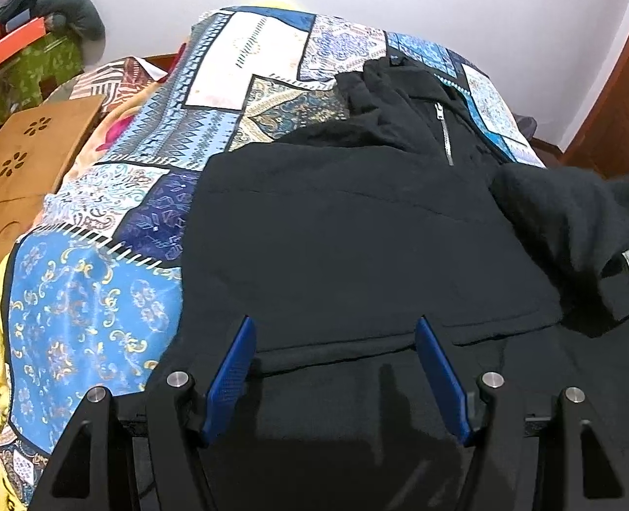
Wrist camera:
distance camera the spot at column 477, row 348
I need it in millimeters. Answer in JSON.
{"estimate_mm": 178}
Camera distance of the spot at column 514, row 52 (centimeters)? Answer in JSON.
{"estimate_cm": 108.2}
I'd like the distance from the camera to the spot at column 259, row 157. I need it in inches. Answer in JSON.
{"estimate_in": 10.9}
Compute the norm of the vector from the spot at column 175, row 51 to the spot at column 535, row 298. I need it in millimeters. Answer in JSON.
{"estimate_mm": 1578}
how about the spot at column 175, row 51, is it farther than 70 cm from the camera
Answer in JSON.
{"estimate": true}
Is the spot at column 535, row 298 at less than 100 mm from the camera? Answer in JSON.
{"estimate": false}
